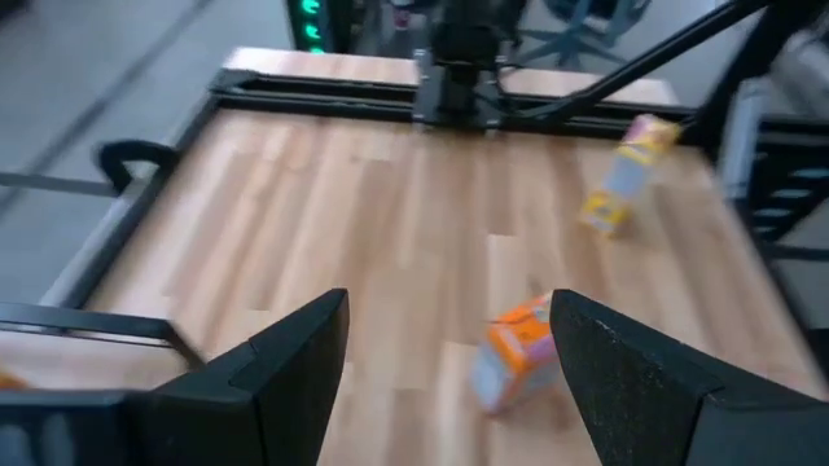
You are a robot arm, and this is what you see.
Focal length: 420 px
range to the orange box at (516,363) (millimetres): 281
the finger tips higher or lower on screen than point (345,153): lower
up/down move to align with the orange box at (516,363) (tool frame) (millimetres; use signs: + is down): 120
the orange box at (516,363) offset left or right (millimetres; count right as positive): 56
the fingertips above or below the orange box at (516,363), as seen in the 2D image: above
